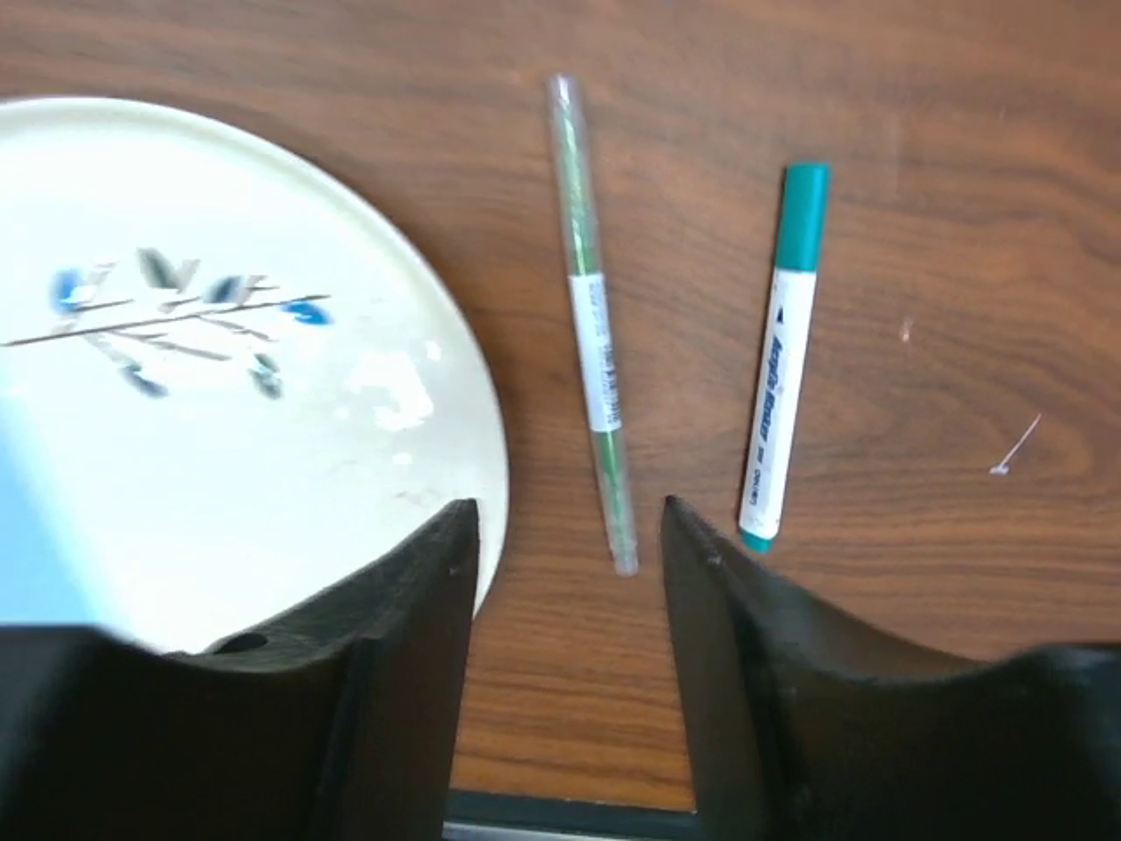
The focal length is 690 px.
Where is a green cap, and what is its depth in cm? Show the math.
Pixel: (808, 179)
Edges: (796, 271), (810, 161)
Size in the image = sqrt((810 - 796)**2 + (271 - 161)**2) = 111 px
Physical size ~ 3.0 cm
Distance = focal length * physical size / size in the image = 690 * 3.0 / 111 = 18.6 cm
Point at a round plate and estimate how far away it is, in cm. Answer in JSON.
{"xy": [247, 389], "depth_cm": 20.4}
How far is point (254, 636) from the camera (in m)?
0.078
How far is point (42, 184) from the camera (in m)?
0.182
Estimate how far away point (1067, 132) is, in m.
0.204
